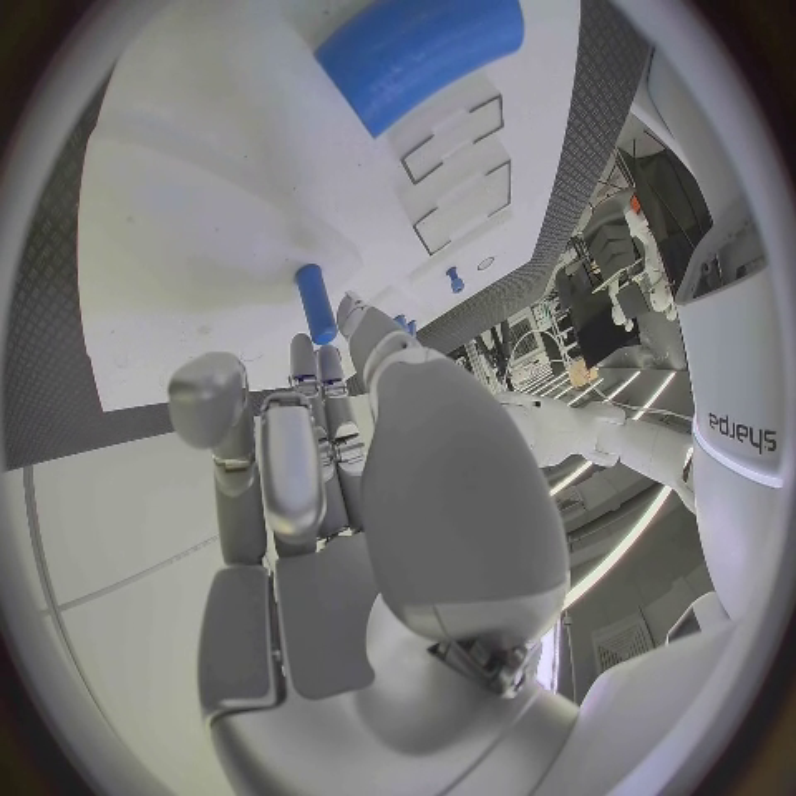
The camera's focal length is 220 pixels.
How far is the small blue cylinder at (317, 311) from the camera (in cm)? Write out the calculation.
Physical span: about 4.2 cm
Edges: (305, 266), (326, 341)
Span in pixels = sqrt((326 - 305)^2 + (341 - 266)^2) = 78 px
Depth = focal length * physical span / span in pixels = 220 * 4.2 / 78 = 11.8 cm
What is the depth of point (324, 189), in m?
0.092
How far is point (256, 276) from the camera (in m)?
0.108
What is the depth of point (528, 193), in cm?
14.2
